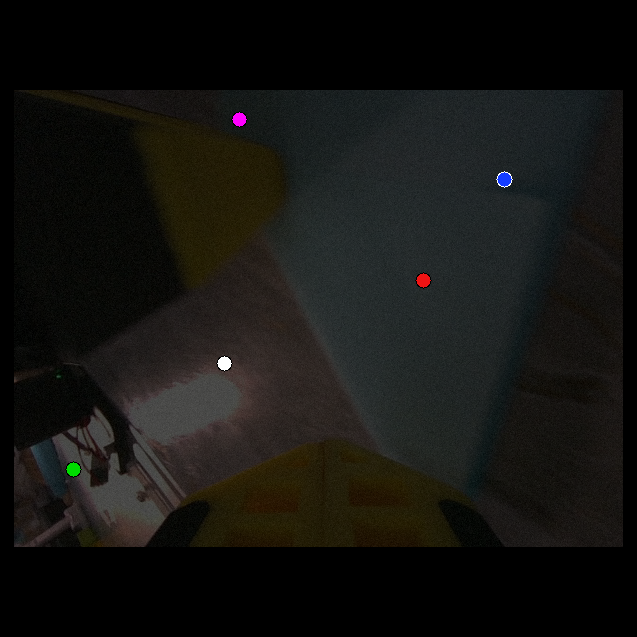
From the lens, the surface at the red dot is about 8.4 centimetres away.
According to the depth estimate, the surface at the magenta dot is 10.9 centimetres from the camera.
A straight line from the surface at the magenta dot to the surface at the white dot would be 9.5 centimetres long.
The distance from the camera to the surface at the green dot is 61.8 centimetres.
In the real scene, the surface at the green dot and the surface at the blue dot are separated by 76.2 centimetres, point to point.
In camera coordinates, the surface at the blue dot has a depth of 6.7 centimetres.
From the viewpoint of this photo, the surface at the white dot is 16.0 centimetres away.
